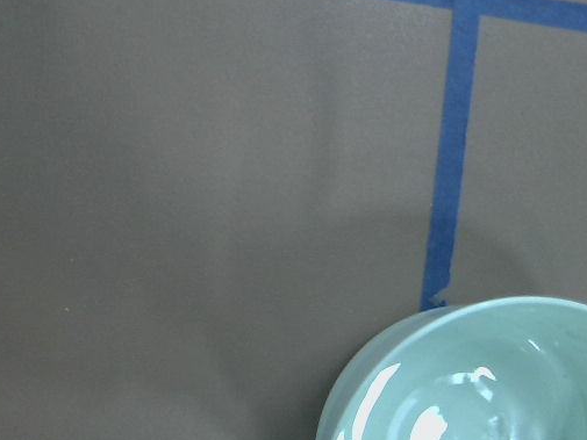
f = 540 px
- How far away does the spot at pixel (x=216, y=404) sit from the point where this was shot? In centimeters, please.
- The spot at pixel (x=216, y=404) sits about 18.1 cm away.
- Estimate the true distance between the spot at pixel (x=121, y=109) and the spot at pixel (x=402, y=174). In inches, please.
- I get 3.8 in.
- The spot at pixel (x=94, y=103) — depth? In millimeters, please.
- 171 mm from the camera.
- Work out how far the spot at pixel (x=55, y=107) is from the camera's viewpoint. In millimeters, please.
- Around 169 mm.
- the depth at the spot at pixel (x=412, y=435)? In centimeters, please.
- 19.9 cm, roughly.
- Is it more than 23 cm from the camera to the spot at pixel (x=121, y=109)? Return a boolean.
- False
